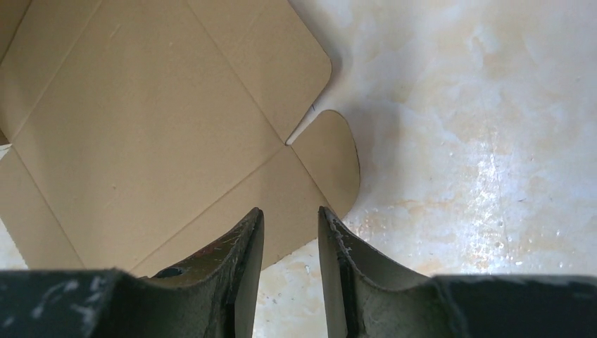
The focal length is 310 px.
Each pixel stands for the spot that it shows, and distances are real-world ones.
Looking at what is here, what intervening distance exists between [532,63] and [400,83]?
6.1cm

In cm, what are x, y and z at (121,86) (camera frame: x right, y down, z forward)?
(-14.4, -6.9, 24.5)

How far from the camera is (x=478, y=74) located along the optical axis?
0.154 metres

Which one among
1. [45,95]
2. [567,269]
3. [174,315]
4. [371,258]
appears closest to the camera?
[174,315]

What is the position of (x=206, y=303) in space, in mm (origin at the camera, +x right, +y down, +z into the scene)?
(-17, 25, 56)

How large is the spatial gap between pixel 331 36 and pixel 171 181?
0.528 ft

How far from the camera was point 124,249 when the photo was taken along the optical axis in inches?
10.79

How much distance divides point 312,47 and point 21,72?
0.295 metres

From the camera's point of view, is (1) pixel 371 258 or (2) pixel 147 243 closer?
(1) pixel 371 258

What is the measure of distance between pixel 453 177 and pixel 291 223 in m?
0.104

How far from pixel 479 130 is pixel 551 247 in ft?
0.230

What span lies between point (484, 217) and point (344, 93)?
10.3 centimetres

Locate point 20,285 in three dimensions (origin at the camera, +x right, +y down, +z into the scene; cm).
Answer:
(-3.0, 1.2, 3.2)

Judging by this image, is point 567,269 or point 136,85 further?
point 136,85

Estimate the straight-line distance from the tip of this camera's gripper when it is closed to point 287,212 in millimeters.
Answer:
59

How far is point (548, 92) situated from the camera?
0.476 ft

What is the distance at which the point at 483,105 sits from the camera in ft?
0.511

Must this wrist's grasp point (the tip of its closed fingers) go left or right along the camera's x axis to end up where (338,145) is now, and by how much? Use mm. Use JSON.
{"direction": "right", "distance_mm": 29}

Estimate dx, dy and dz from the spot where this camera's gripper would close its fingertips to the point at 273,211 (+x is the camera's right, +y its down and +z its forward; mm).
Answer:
(-14, 8, 62)

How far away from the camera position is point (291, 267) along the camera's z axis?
213 millimetres

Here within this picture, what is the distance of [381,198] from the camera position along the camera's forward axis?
0.598ft

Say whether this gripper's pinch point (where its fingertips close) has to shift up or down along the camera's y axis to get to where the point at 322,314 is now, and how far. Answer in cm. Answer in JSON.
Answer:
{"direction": "down", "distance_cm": 7.9}

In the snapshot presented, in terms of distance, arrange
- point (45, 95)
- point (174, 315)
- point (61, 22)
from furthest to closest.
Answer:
point (45, 95), point (61, 22), point (174, 315)

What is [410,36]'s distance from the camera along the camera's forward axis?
0.163 metres

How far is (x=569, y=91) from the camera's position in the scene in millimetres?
142

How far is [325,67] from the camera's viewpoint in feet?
0.598

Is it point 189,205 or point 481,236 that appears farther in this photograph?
point 189,205
